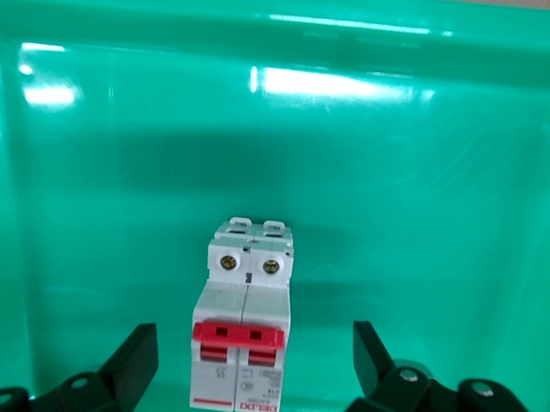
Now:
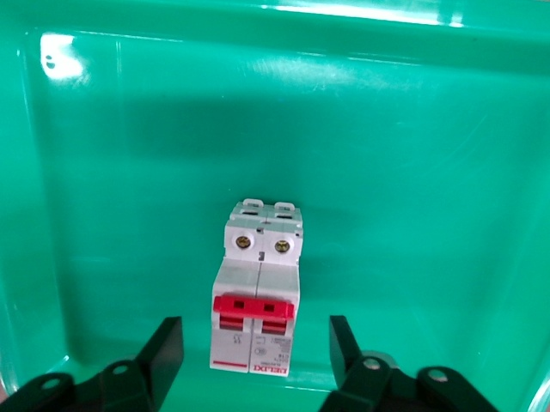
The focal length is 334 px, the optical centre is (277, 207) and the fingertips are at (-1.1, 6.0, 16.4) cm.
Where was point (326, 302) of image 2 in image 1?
[319, 330]
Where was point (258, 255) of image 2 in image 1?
[244, 277]
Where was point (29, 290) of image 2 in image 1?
out of view
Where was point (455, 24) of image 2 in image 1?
[448, 33]
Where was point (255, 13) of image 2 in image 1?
[250, 22]
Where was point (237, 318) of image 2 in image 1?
[220, 348]
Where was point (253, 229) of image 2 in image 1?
[239, 248]
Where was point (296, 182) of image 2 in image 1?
[287, 201]
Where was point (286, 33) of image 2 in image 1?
[279, 44]
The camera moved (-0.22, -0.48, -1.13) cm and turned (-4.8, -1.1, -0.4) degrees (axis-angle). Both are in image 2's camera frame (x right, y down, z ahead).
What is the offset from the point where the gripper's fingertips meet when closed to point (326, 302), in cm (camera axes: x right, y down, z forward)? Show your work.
Match in image 1: (319, 330)
Lens distortion: small
Corrected for the turn = (319, 330) rotated by (4.8, 1.1, 0.4) degrees = (324, 300)
Parallax in x = 324 - 326 = -2 px, too small to triangulate
Depth by eye ≈ 21.0 cm
Right of the camera = (x - centre x) · depth / focal length = (326 - 277) · 21.0 / 334 = 3.1 cm
Down from the camera = (y - centre y) · depth / focal length = (302 - 207) · 21.0 / 334 = 6.0 cm
Offset = (right, down, depth) - fingertips = (3.1, 6.0, 21.0) - (-1.1, 6.0, 16.4) = (4.2, 0.0, 4.6) cm
Is that point where the fingertips would close? no
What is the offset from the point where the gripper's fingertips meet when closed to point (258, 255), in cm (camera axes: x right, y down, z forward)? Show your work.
Match in image 1: (244, 277)
Lens distortion: small
Corrected for the turn = (244, 277) rotated by (4.8, 1.1, 0.4) degrees = (250, 248)
Parallax in x = 250 - 258 = -8 px, too small to triangulate
Depth by eye ≈ 15.3 cm
Right of the camera = (x - centre x) · depth / focal length = (258 - 277) · 15.3 / 334 = -0.9 cm
Down from the camera = (y - centre y) · depth / focal length = (255 - 207) · 15.3 / 334 = 2.2 cm
Offset = (right, down, depth) - fingertips = (-0.9, 2.2, 15.3) - (-1.1, 6.0, 16.4) = (0.2, -3.8, -1.1) cm
Is that point where the fingertips would close? no
